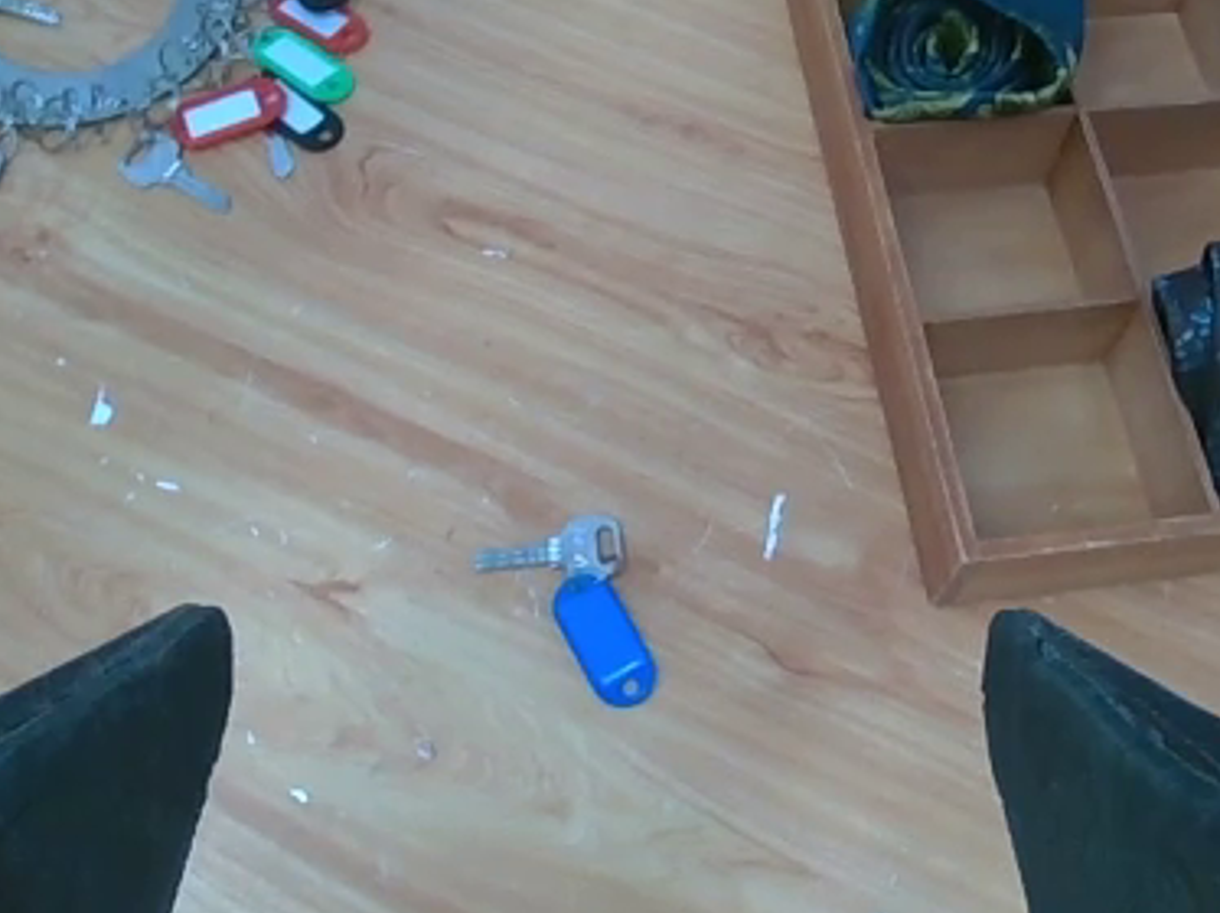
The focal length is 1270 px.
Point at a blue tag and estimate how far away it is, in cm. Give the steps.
Location: (595, 627)
Edges: (571, 579), (638, 702)
Span in pixels = √((638 − 571)² + (702 − 579)²) = 140 px
Physical span ≈ 4.8 cm
Distance from the camera = focal length × physical span ÷ span in pixels = 1270 × 4.8 ÷ 140 = 43.5 cm
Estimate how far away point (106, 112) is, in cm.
52.2
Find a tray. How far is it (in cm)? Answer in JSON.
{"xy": [1009, 239], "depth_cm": 50.7}
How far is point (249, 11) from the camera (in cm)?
54.9
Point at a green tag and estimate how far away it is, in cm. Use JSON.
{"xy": [285, 50], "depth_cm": 53.6}
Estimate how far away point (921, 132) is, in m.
0.480
